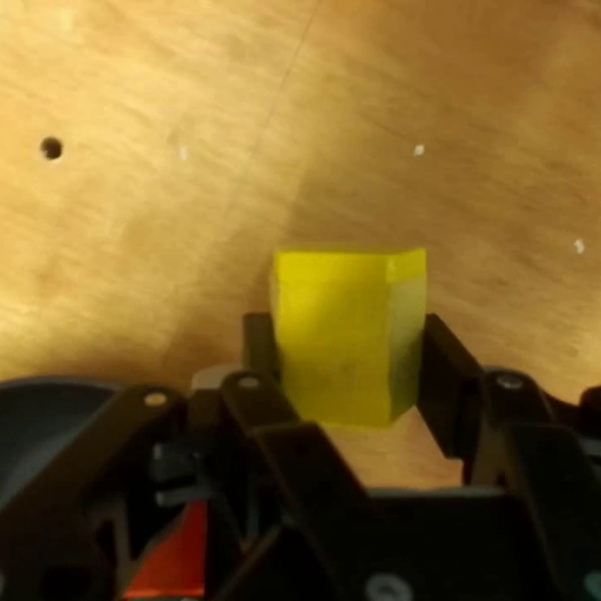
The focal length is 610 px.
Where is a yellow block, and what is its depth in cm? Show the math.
Pixel: (341, 342)
Edges: (348, 252), (349, 428)
Apparent span = sqrt((349 - 348)^2 + (428 - 252)^2) = 176 px
Real span: about 4.4 cm
Distance from the camera = focal length * real span / apparent span = 610 * 4.4 / 176 = 15.2 cm
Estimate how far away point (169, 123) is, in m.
0.259
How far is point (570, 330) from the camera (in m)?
0.274
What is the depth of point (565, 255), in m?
0.269
